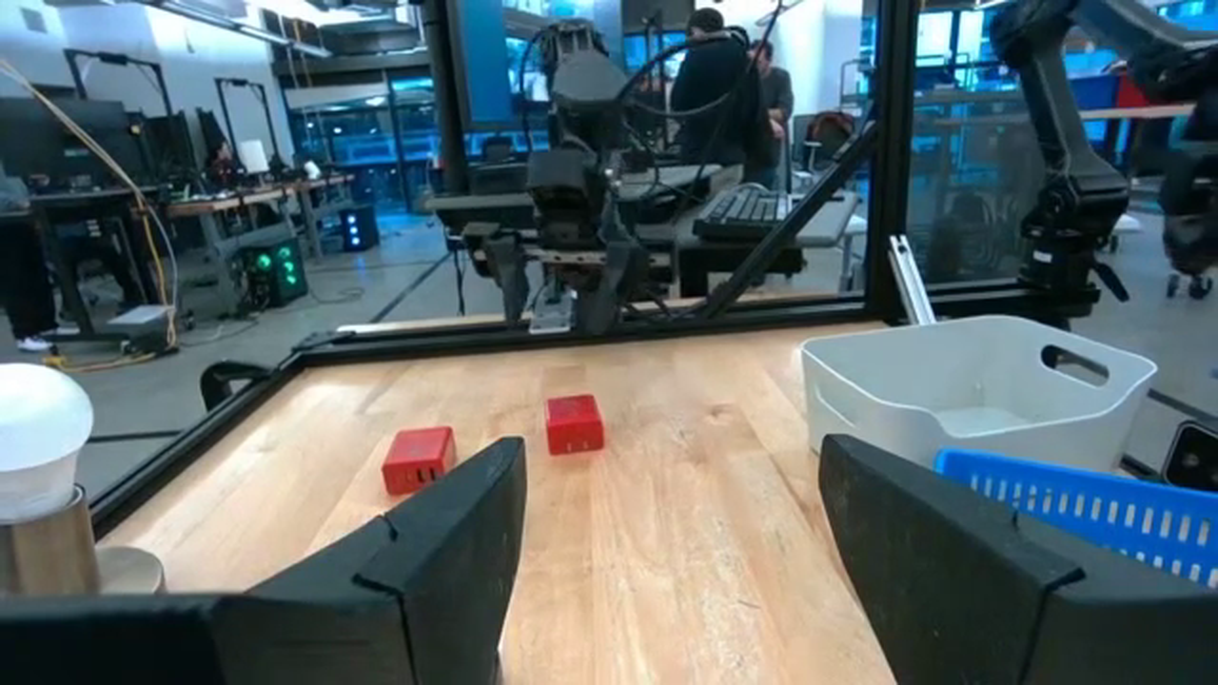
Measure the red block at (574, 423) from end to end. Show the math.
Physical span: about 4.4 cm
Opposite edges: (548, 427), (601, 421)
Span in pixels = sqrt((601 - 548)^2 + (427 - 421)^2) = 53 px
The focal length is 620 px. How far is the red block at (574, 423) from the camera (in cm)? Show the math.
Depth = focal length * physical span / span in pixels = 620 * 4.4 / 53 = 51.5 cm
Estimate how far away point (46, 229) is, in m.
3.59
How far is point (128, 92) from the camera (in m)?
4.23
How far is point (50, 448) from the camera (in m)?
0.30
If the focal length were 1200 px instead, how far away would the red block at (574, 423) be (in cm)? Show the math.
Depth = focal length * physical span / span in pixels = 1200 * 4.4 / 53 = 99.6 cm
